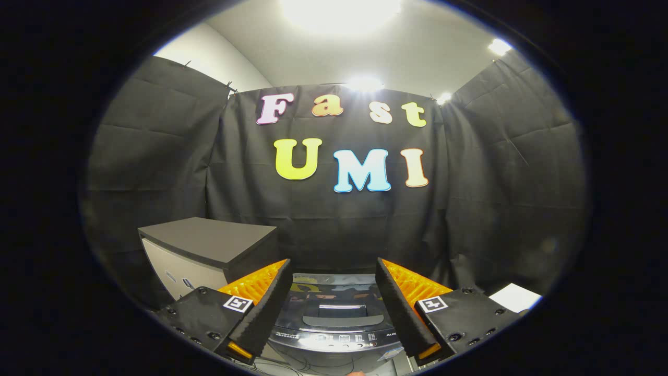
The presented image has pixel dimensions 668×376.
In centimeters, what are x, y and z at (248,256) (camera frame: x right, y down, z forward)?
(-18.9, 14.8, 30.2)

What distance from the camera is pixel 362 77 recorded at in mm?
2233

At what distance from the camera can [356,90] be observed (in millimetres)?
1110

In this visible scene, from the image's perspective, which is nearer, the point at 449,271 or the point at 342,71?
the point at 449,271

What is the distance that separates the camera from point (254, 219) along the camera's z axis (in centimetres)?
98.1

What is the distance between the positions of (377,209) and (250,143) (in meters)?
0.963

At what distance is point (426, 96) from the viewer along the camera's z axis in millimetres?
1154

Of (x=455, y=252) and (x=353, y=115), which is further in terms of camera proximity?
(x=353, y=115)

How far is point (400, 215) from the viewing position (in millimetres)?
1003

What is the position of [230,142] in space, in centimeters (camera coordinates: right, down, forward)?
(-73.8, -40.8, 94.5)

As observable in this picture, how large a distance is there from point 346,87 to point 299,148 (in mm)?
711

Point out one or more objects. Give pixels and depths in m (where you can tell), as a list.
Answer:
- washer (336, 318)
- cabinet (209, 248): 0.264 m

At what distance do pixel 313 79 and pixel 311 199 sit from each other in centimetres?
275.7

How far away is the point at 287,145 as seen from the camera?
1.053 meters

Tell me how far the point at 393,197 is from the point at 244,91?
1522 mm

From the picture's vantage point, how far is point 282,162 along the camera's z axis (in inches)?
40.95

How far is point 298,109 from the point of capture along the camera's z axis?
42.65 inches

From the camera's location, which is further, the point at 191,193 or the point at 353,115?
the point at 353,115
